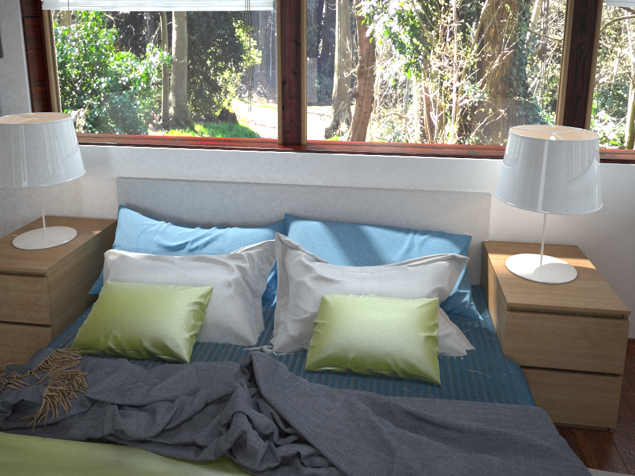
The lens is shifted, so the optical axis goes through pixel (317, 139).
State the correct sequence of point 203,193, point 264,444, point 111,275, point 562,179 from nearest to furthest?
point 264,444, point 562,179, point 111,275, point 203,193

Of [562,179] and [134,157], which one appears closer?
[562,179]

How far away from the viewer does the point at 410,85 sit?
104 inches

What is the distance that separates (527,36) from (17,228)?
9.33 ft

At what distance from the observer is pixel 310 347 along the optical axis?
1.96 m

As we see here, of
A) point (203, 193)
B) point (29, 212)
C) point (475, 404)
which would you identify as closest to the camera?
point (475, 404)

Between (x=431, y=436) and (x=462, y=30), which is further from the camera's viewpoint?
(x=462, y=30)

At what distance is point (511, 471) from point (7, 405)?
4.86ft

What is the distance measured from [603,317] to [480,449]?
0.83m

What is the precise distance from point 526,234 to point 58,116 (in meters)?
2.27

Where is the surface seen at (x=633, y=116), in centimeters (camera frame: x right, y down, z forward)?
(148, -11, 253)

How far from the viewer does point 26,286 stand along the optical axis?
229 centimetres

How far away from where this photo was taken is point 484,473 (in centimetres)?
134

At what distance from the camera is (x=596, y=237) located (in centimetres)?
253

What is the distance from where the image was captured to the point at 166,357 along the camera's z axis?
197 cm

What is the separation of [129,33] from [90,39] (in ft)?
0.73

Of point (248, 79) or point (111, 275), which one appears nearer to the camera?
point (111, 275)

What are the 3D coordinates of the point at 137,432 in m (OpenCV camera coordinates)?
(-0.50, 0.81, 1.49)

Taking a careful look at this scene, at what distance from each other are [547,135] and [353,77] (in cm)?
93

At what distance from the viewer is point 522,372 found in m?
2.01

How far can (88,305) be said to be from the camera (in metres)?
2.60

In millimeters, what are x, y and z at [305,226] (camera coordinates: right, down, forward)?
(-57, 407, 2541)

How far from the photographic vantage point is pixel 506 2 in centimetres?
251
